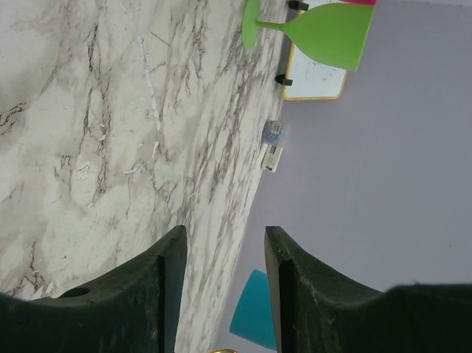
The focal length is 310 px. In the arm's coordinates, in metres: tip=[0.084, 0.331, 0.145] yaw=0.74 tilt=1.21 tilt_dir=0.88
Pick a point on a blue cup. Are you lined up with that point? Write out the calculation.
Blue cup: pixel (252, 320)
Spot straight below the gripper: (17, 169)
Offset right in the picture ≈ 0.062 m
Offset up in the picture ≈ -0.222 m
Picture right, in the arm's axes = (cos(yaw), sin(yaw)) = (cos(0.74), sin(0.74)) = (0.738, 0.674)
Picture up, in the arm's axes = (-sin(yaw), cos(yaw)) = (-0.674, 0.738)
Move = offset right × picture right + offset up × picture up = 0.062 × (0.738, 0.674) + (-0.222) × (-0.674, 0.738) = (0.195, -0.122) m
Target = tip + move = (0.084, 0.331) + (0.195, -0.122) = (0.279, 0.209) m
Length of the move = √(0.195² + (-0.122)²) = 0.230 m
Lined up (within 0.02 m)? 0.230 ≥ 0.02, so no
